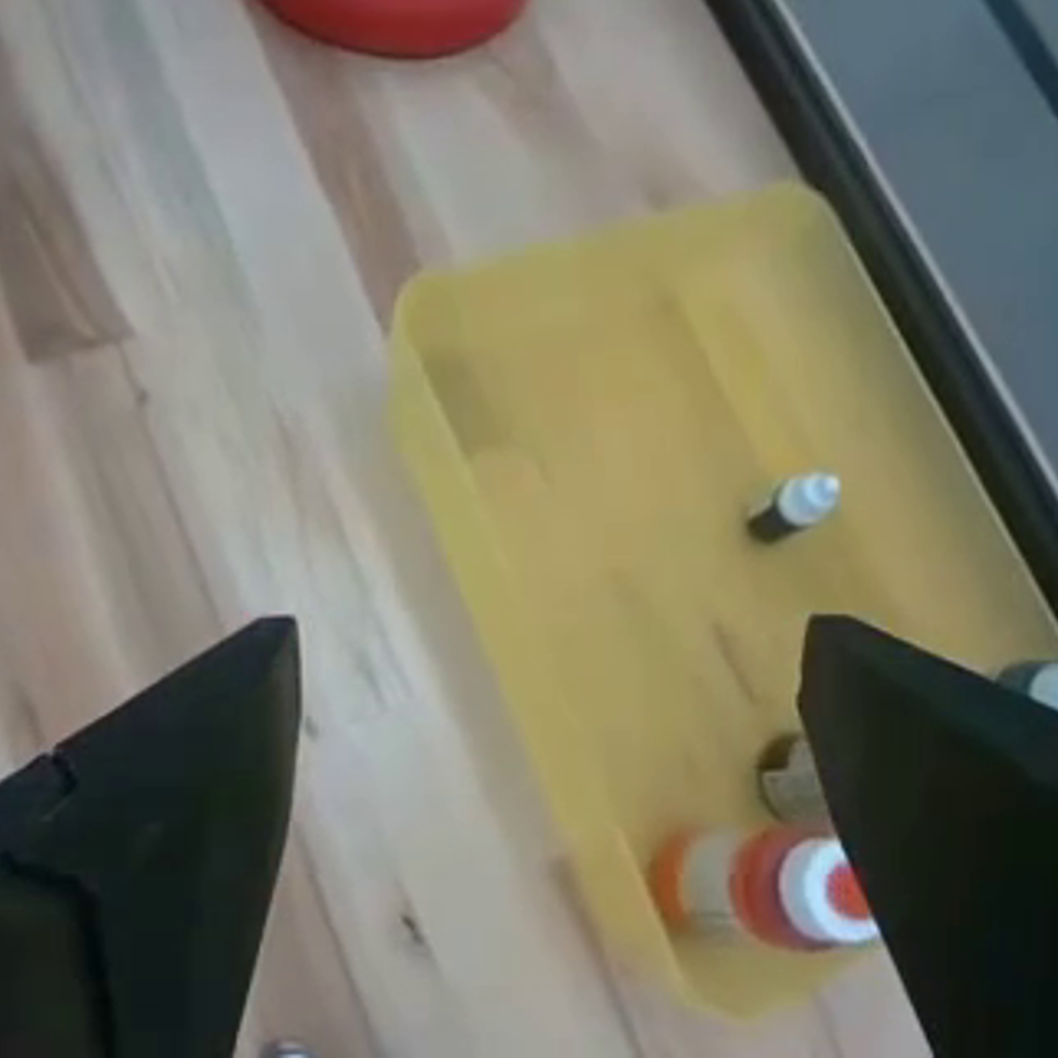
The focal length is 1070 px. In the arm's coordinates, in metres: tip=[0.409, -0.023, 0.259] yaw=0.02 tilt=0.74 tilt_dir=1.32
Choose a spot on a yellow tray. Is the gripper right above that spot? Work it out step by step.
Yellow tray: at (675, 501)
Going straight down, the gripper lands at: (292, 795)
Offset right in the image ≈ 0.148 m
Offset up in the image ≈ 0.116 m
Image right, in the arm's axes = (cos(yaw), sin(yaw)) = (cos(0.02), sin(0.02)) = (1.000, 0.020)
Image up, in the arm's axes = (-sin(yaw), cos(yaw)) = (-0.020, 1.000)
Move = offset right * image right + offset up * image up = 0.148 * (1.000, 0.020) + 0.116 * (-0.020, 1.000) = (0.146, 0.119) m
Target = tip + move = (0.409, -0.023) + (0.146, 0.119) = (0.555, 0.096) m
Length of the move = sqrt(0.146^2 + 0.119^2) = 0.188 m
Lined up (within 0.02 m)? 0.188 >= 0.02, so no
